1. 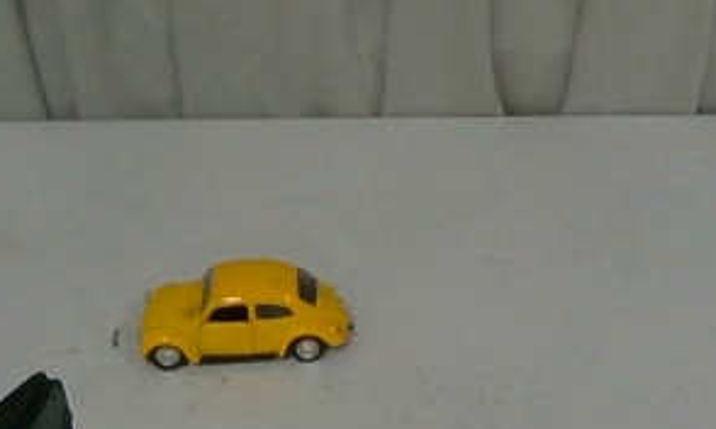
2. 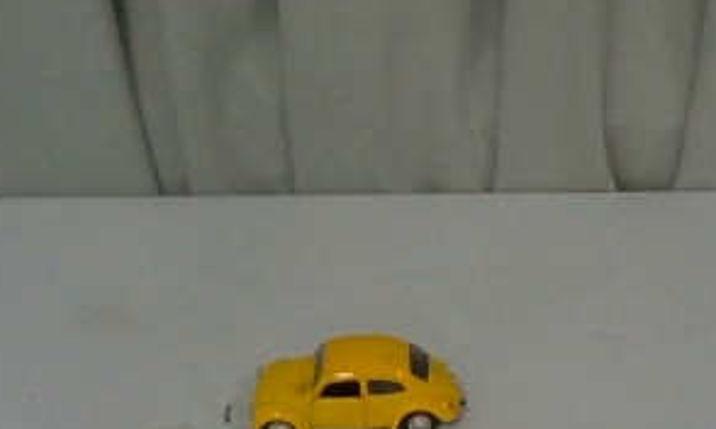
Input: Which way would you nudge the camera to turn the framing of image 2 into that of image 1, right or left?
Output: Right
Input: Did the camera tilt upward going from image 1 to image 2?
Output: Yes
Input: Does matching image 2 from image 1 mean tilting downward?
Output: No
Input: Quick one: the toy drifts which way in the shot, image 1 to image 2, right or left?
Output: Right
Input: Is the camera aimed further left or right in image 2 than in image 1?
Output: Left
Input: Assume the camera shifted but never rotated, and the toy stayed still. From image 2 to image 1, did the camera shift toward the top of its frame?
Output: No
